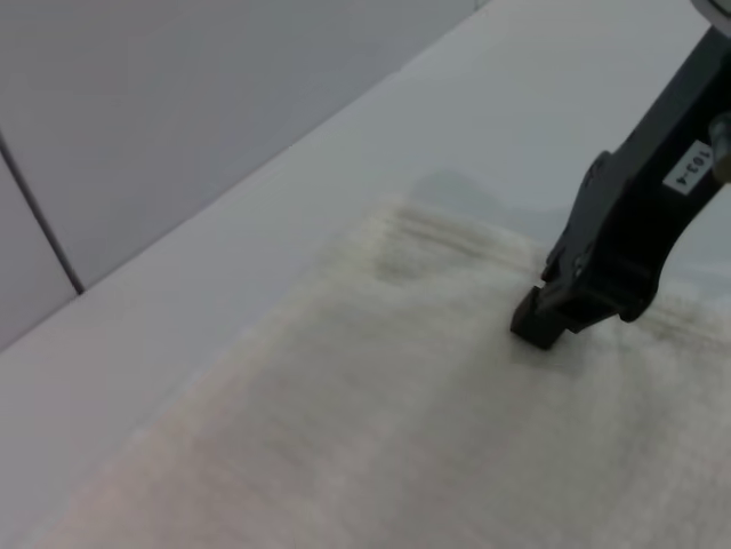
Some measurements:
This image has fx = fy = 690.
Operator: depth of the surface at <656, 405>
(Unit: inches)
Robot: 11.3 in.
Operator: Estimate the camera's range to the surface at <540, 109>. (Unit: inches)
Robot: 18.4 in.
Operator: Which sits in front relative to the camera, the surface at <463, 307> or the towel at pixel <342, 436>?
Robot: The towel at pixel <342, 436>.
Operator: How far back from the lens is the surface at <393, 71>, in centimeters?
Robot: 53.3 cm.
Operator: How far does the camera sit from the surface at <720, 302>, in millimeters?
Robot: 322 mm.
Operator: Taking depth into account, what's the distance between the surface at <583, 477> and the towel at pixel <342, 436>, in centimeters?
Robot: 9.7 cm.
